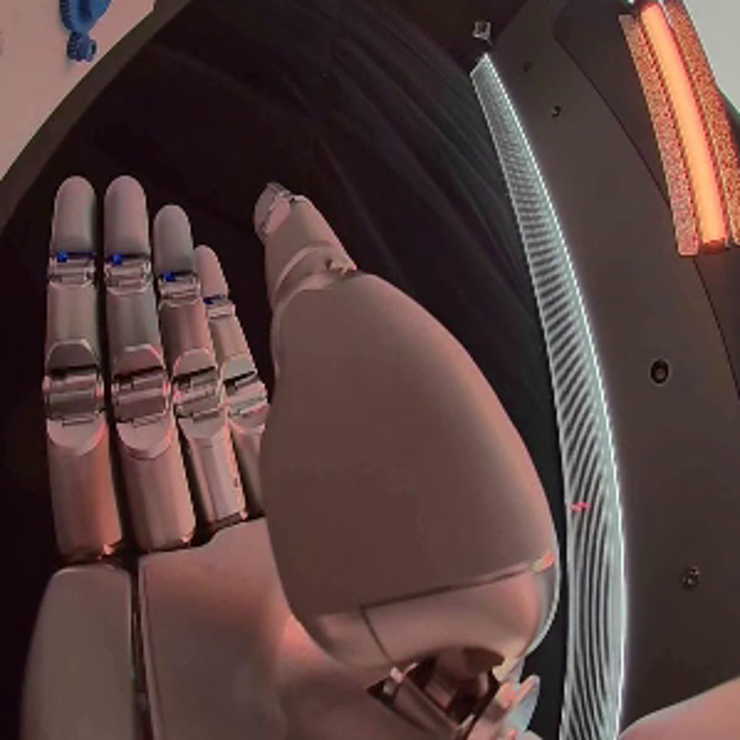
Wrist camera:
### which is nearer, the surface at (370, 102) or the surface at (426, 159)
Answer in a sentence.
Pretty sure it's the surface at (370, 102).

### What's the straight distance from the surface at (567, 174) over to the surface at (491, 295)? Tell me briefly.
Around 1.02 meters.

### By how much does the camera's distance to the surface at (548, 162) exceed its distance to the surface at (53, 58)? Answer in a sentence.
That's about 1.62 meters.

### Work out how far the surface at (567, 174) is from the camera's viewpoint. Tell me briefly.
1.61 meters.

